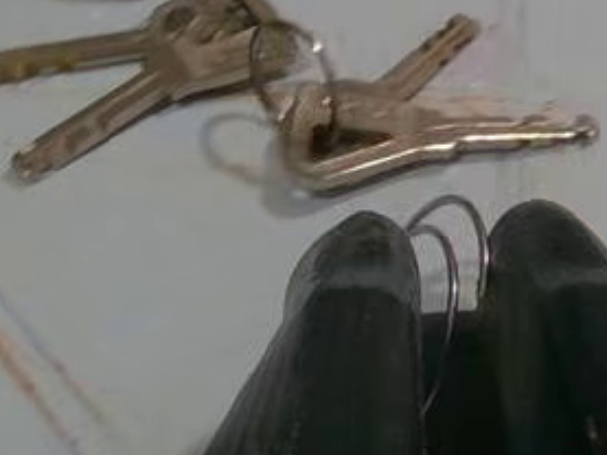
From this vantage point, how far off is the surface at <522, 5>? It's roughly 181 mm from the lens.
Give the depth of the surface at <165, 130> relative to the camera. About 152 mm from the camera.
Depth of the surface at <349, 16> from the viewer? Looks like 175 mm.
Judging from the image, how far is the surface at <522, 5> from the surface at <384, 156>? I get 60 mm.
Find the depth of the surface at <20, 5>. The surface at <20, 5> sits about 175 mm away.
